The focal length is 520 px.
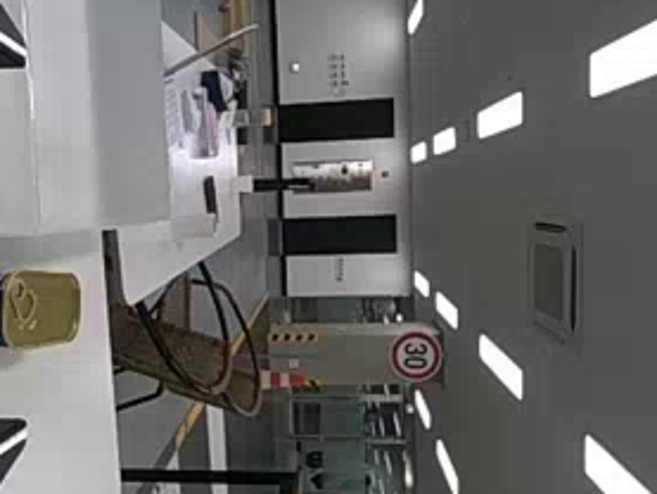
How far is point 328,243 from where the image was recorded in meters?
9.194

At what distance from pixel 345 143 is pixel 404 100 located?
1.258 m

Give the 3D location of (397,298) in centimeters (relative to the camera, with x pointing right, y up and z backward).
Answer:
(119.9, -91.5, -949.3)

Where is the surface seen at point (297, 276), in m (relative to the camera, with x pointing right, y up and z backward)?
(-0.565, -0.516, -9.020)

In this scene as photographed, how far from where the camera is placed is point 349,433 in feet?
29.777

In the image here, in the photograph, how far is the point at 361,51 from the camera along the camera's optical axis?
8.938 m

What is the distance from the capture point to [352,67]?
8.932 m

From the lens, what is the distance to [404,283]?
31.267 feet

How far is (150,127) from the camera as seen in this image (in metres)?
0.548

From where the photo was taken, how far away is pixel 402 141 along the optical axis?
30.040 ft

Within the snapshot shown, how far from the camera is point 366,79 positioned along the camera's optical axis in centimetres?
898.3

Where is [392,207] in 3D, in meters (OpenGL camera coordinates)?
(1.095, 0.695, -9.298)

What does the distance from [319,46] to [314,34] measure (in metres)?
0.221

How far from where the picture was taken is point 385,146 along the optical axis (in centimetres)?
912.1
